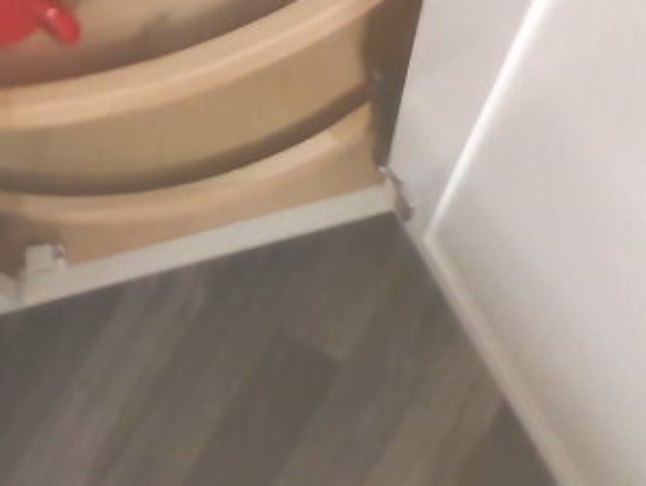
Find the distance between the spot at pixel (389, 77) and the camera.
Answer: About 954 millimetres
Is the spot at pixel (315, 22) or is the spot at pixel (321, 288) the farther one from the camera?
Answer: The spot at pixel (321, 288)
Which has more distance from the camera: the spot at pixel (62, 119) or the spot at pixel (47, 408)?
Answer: The spot at pixel (47, 408)
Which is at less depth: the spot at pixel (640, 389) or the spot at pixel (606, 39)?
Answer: The spot at pixel (606, 39)
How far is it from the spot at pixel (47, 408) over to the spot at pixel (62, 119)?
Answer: About 475 millimetres
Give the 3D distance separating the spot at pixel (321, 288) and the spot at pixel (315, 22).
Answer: About 459 millimetres
